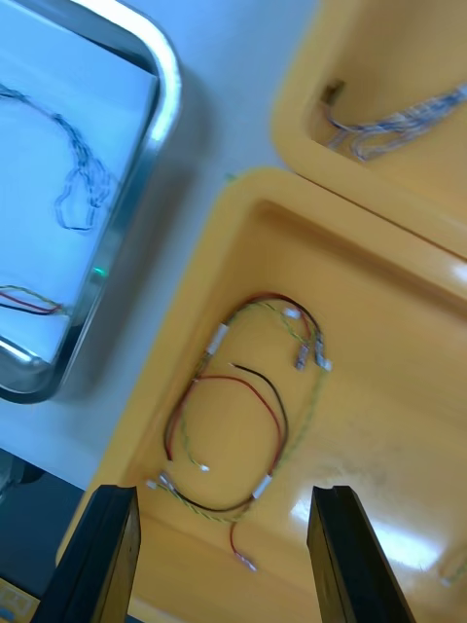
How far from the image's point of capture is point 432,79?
0.213 metres

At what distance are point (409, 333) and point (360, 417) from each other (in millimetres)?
69

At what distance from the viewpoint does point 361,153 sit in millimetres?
226

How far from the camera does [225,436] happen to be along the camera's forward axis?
29.1 centimetres

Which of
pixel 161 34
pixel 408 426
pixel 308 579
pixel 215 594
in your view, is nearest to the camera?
pixel 161 34

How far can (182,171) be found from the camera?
246mm

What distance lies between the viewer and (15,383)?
0.274 meters

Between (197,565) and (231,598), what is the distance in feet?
0.113

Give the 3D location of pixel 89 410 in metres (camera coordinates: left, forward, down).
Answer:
(0.109, 0.307, 0.080)

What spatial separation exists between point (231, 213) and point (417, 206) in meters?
0.086

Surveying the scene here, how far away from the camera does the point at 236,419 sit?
28.6 centimetres

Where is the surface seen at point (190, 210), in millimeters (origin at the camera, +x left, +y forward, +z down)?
(23, 253, -66)

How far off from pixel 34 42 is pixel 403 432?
1.153ft

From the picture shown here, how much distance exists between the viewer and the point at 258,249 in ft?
0.821

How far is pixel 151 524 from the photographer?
31.7cm

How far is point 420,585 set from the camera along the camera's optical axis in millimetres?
308

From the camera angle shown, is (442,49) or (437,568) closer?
(442,49)

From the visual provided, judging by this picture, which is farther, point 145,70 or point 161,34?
point 145,70

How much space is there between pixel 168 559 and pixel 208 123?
0.320 m

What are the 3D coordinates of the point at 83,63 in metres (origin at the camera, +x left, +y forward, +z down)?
(0.086, 0.229, -0.150)

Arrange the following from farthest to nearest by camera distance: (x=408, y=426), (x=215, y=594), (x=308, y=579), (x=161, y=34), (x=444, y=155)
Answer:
(x=308, y=579) → (x=215, y=594) → (x=408, y=426) → (x=444, y=155) → (x=161, y=34)

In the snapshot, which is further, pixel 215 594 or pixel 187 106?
pixel 215 594

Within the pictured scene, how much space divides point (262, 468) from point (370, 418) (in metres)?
0.090
